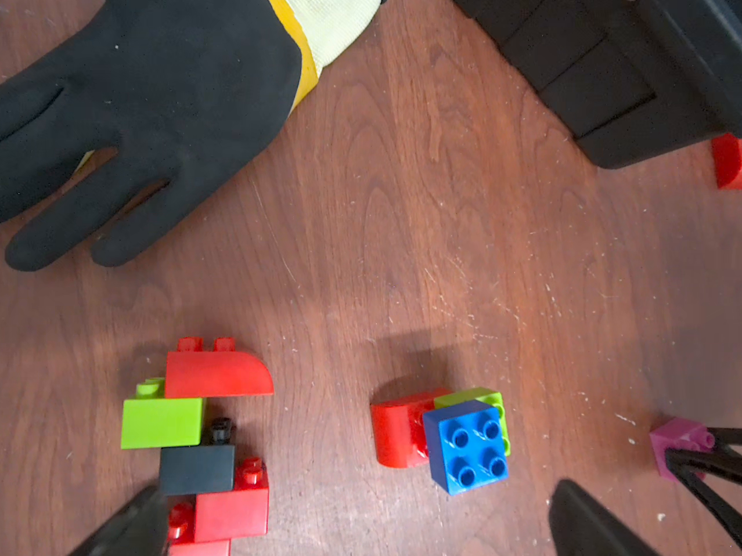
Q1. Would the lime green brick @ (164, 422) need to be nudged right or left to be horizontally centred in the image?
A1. right

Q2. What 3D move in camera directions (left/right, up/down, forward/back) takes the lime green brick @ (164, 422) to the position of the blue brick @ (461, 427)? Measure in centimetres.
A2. right: 13.2cm, down: 0.6cm, forward: 1.0cm

